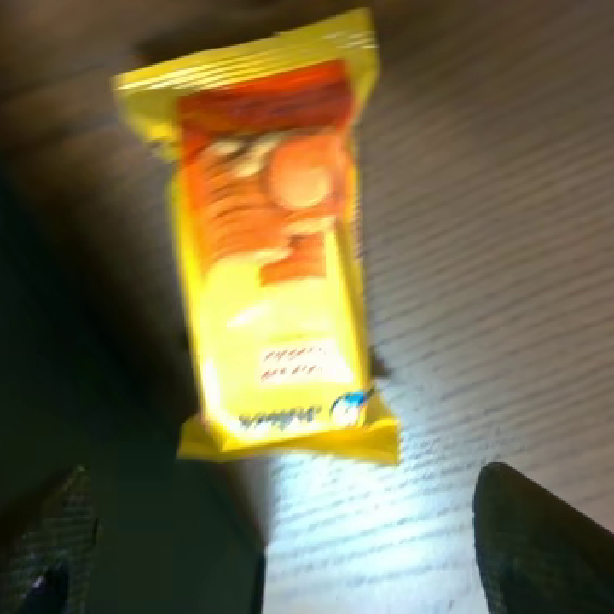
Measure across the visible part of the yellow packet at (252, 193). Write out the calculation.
Real size ≈ 10.8 cm
Endpoints: (243, 44), (268, 450)
Apparent size = √((268 − 243)² + (450 − 44)²) = 407 px
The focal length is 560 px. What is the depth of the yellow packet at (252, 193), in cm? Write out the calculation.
Depth = focal length × real size ÷ apparent size = 560 × 10.8 ÷ 407 = 14.9 cm
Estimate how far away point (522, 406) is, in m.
0.18
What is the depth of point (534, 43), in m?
0.14
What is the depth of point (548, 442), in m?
0.18
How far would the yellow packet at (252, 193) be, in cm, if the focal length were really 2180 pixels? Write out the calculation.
Depth = focal length × real size ÷ apparent size = 2180 × 10.8 ÷ 407 = 57.8 cm
